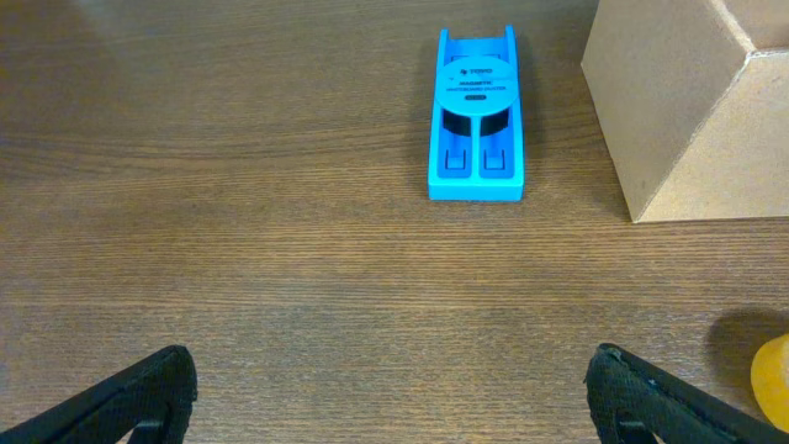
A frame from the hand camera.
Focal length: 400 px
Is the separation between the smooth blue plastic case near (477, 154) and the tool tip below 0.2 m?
Yes
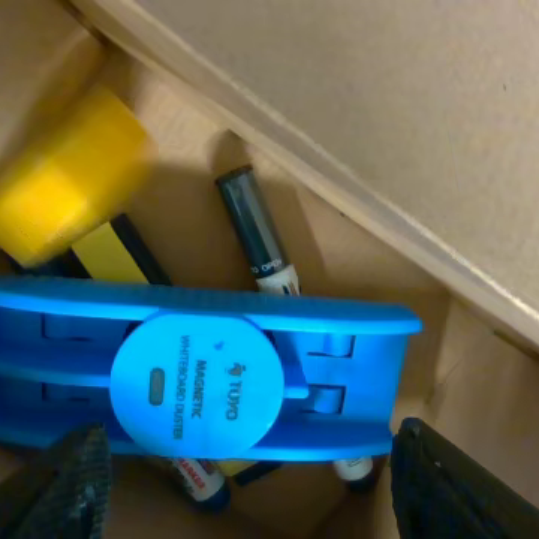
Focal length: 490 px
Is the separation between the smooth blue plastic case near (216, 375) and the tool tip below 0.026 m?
No
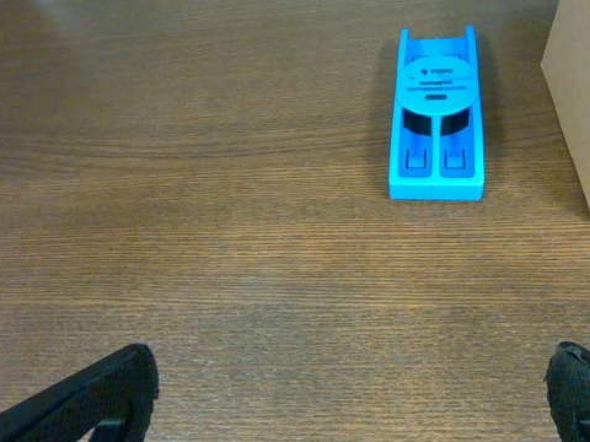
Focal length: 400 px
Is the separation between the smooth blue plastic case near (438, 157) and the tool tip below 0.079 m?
No
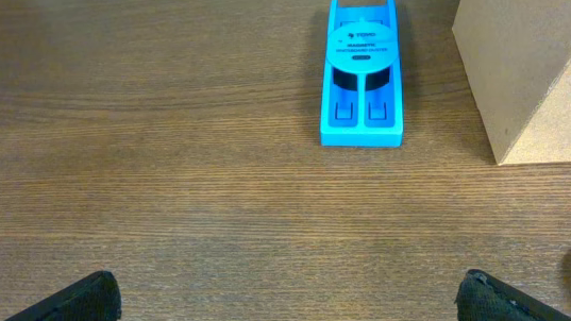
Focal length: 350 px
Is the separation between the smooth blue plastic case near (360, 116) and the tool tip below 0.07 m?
No
